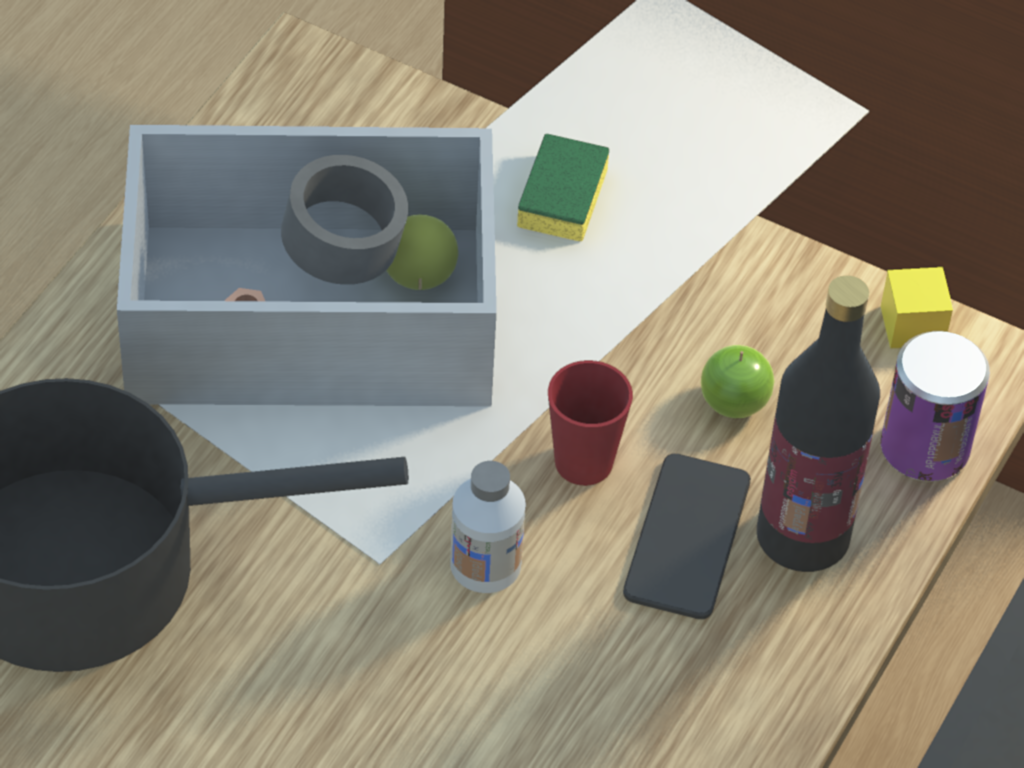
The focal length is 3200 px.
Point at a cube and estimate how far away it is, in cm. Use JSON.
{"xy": [915, 304], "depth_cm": 265.6}
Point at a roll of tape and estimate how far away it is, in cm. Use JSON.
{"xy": [357, 191], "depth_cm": 265.6}
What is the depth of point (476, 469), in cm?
244.5
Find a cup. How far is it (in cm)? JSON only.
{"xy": [587, 419], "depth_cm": 259.2}
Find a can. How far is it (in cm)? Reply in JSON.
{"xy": [934, 406], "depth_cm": 252.0}
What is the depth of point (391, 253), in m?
2.620
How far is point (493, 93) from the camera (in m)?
3.363
